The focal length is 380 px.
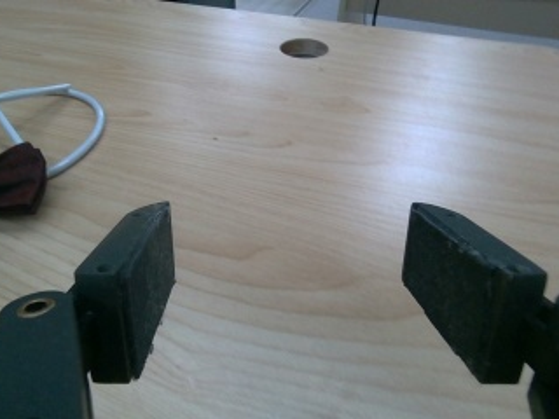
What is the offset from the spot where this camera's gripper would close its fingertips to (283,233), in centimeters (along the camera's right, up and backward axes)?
(-0.1, -0.7, -10.1)

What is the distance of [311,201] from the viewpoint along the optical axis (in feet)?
0.76

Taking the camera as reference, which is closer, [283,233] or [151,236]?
[151,236]

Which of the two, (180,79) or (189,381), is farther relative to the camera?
(180,79)

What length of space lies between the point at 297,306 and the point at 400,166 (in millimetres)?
127

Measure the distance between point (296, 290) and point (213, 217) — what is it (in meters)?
0.07

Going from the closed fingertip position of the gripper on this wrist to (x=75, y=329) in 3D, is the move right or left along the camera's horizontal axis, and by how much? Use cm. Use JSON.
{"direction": "left", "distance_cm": 3.5}

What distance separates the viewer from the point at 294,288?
188 mm

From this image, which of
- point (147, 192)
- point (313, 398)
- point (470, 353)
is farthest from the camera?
point (147, 192)

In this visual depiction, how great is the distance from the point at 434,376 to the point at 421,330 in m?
0.02

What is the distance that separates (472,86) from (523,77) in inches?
2.10

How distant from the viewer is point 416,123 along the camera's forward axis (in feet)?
0.96

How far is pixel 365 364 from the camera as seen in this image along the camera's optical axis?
0.16m

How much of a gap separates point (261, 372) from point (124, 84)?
0.28m

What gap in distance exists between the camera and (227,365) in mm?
161

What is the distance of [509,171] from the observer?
10.06 inches

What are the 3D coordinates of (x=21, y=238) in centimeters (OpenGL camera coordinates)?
(-14.5, -1.6, -20.5)

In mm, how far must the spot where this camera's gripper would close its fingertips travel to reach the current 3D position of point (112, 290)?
58

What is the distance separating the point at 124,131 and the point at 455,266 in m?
0.26

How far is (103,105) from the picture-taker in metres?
0.30

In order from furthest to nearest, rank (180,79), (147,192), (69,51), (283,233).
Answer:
(69,51), (180,79), (147,192), (283,233)

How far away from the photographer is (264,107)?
1.000ft

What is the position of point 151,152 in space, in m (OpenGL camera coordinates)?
(-0.090, 0.040, -0.261)

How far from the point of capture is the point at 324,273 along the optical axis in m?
0.20

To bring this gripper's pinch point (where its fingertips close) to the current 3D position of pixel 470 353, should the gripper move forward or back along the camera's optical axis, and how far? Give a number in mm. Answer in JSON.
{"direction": "back", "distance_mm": 34}

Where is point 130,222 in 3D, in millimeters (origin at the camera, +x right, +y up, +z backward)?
(-35, -3, -87)

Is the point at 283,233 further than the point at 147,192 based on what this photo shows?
No
